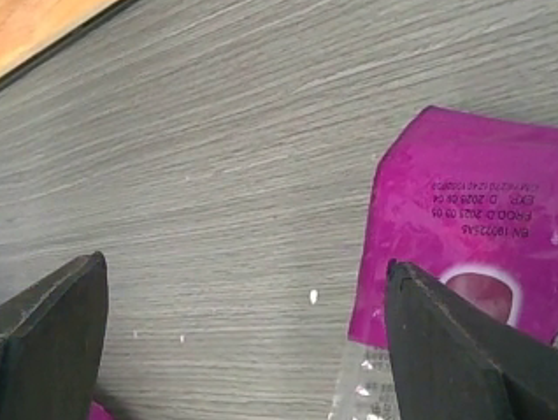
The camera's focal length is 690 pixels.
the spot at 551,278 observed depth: 17 cm
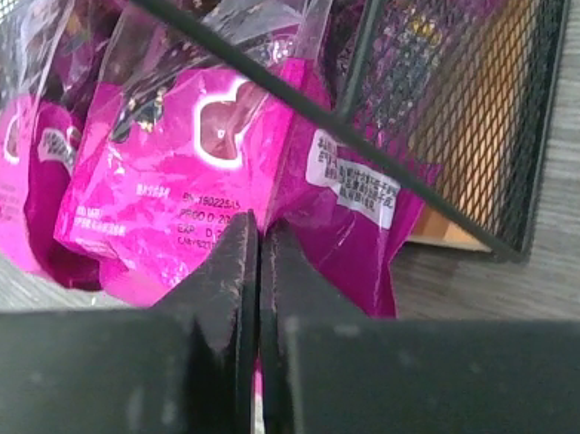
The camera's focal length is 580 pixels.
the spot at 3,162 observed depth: 24 cm
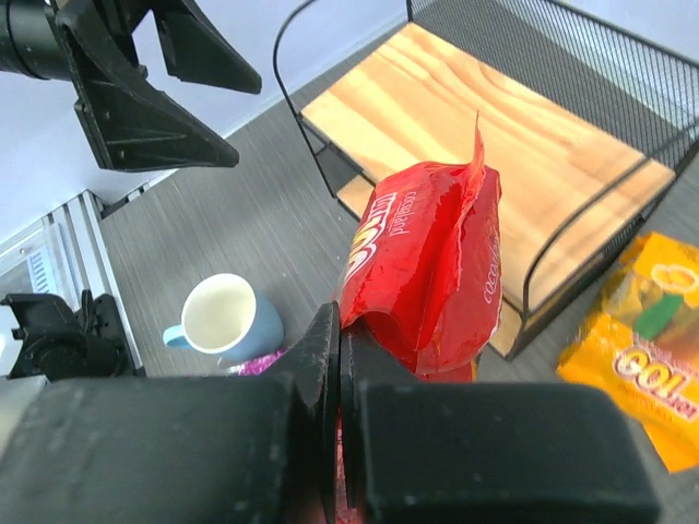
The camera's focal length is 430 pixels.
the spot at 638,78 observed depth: 53 cm
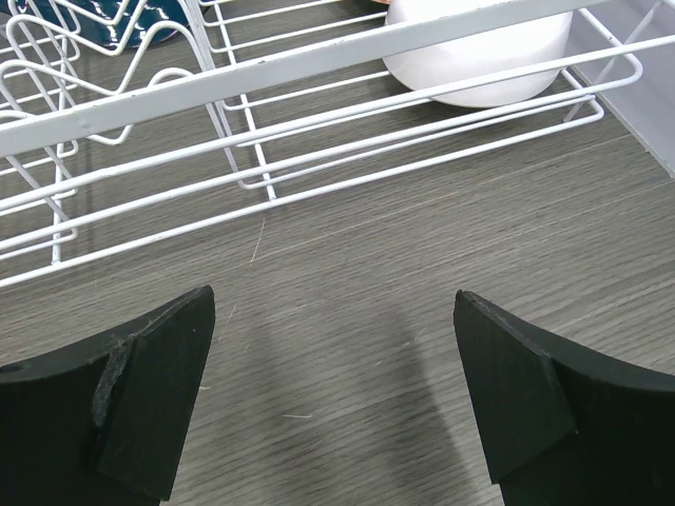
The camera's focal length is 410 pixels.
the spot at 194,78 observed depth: 12 cm
